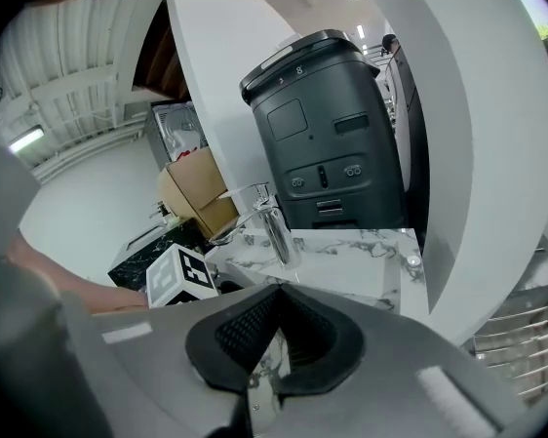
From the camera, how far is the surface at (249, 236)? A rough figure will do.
41 centimetres
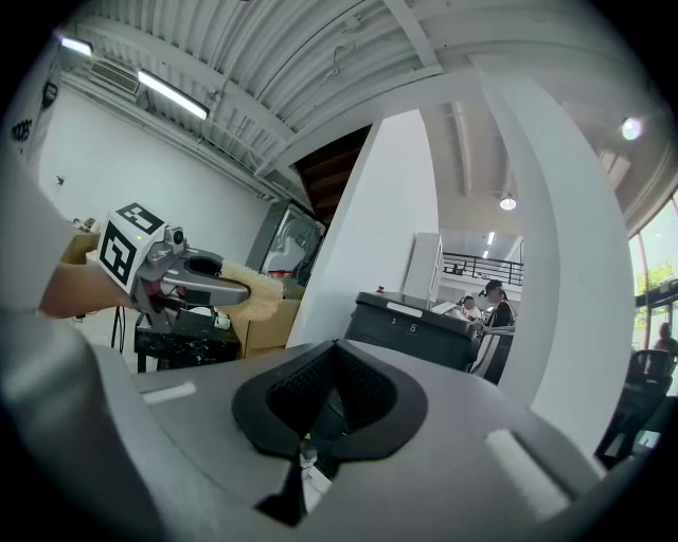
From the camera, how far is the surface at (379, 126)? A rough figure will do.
98 centimetres
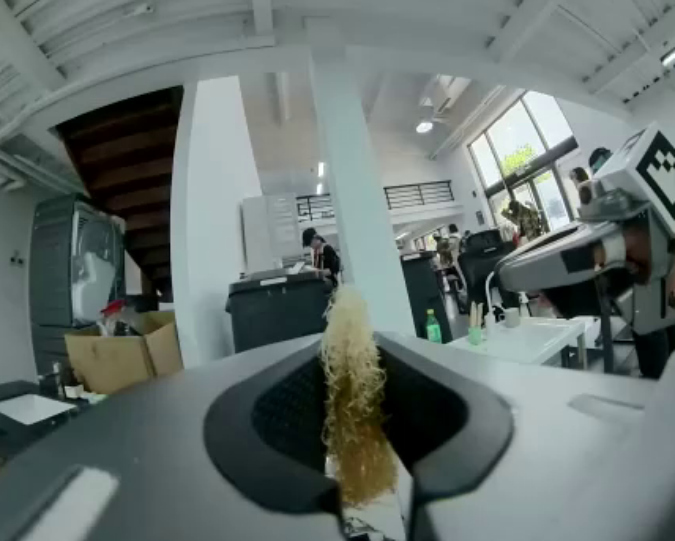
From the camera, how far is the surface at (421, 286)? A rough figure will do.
131 centimetres
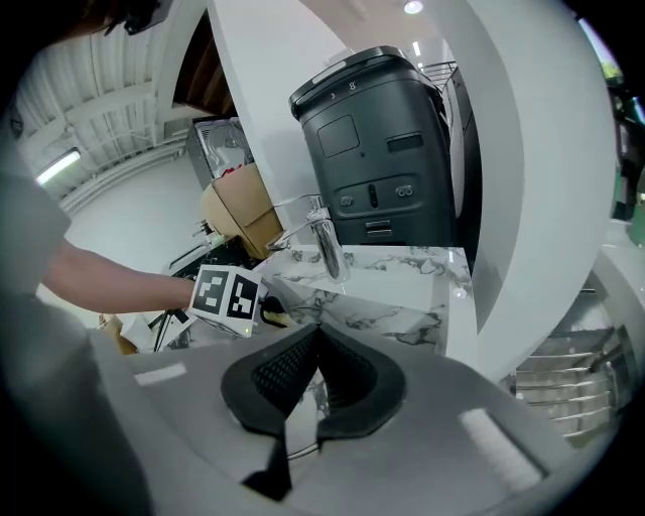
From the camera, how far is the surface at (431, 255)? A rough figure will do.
22 centimetres
